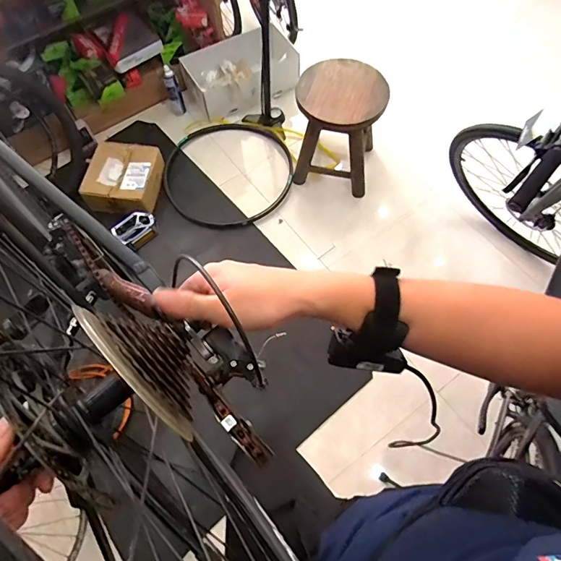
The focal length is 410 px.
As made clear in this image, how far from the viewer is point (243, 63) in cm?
210.9

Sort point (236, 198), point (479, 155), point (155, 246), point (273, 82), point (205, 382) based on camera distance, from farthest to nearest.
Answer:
point (273, 82) > point (236, 198) > point (155, 246) > point (479, 155) > point (205, 382)

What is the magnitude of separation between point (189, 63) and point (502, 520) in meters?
2.230

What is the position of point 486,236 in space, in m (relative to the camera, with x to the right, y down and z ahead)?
(0.872, -0.185, 1.736)

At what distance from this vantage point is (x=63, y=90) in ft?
6.377

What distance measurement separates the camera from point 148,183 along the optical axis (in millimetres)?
1731

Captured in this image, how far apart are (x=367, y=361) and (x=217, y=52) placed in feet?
6.916

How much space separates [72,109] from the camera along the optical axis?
6.491 feet

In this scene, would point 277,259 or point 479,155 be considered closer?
point 479,155

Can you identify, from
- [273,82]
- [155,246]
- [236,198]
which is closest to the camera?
[155,246]

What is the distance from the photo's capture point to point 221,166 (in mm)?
1900

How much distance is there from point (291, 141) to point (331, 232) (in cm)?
52.8

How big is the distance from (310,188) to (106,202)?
0.875 m

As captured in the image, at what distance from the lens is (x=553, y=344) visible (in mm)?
318

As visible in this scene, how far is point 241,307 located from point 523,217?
134.4cm

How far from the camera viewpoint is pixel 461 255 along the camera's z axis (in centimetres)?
179.6

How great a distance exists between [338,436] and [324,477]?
136 mm

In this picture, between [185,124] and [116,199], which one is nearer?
[116,199]

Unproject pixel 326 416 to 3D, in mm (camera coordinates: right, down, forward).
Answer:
(156, 464, 1401)

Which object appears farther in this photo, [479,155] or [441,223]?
[441,223]

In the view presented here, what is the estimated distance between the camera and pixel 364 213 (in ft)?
6.049

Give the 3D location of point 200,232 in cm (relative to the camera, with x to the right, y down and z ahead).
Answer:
(-34.8, -20.9, 179.1)

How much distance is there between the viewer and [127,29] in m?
2.004
